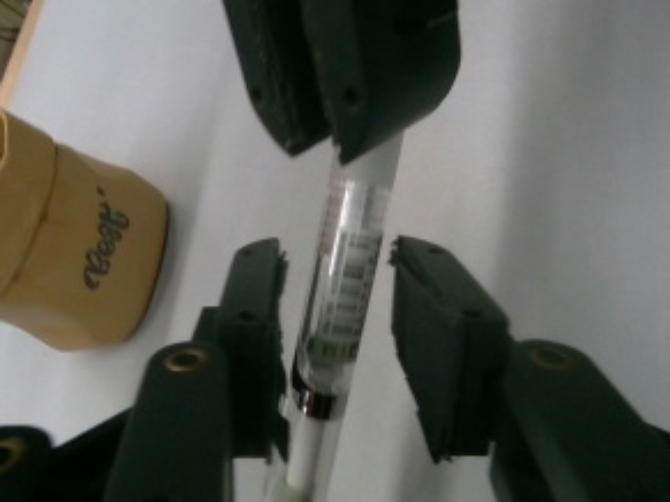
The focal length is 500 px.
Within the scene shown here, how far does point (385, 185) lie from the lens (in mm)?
89

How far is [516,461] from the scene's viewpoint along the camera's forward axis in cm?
6.6

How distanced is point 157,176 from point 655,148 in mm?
200

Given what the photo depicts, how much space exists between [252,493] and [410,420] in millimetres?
61

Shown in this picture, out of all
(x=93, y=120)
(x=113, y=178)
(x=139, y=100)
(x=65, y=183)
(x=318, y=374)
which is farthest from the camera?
(x=93, y=120)

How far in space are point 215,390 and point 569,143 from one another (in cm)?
12.3

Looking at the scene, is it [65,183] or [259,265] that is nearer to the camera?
[259,265]

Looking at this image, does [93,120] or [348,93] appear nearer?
[348,93]

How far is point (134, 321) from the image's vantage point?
205mm

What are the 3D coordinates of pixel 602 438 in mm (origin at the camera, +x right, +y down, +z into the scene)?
(28, 20, 56)

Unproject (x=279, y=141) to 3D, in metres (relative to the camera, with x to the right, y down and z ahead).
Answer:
(-0.010, -0.020, 0.091)

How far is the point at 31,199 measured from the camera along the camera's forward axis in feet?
0.540

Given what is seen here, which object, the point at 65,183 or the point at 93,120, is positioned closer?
the point at 65,183

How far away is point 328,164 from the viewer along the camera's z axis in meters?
0.186

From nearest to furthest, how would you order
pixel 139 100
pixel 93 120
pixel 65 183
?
pixel 65 183
pixel 139 100
pixel 93 120

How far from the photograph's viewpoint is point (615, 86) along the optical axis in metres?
0.142

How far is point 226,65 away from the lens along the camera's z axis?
23.9 cm

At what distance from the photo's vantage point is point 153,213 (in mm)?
212

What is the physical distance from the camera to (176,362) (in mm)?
68

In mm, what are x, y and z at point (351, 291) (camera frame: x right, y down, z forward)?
(3, 7, 89)

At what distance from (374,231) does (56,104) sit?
1.073 feet

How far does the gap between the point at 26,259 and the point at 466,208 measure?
0.487 feet

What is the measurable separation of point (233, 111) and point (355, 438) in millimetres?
151
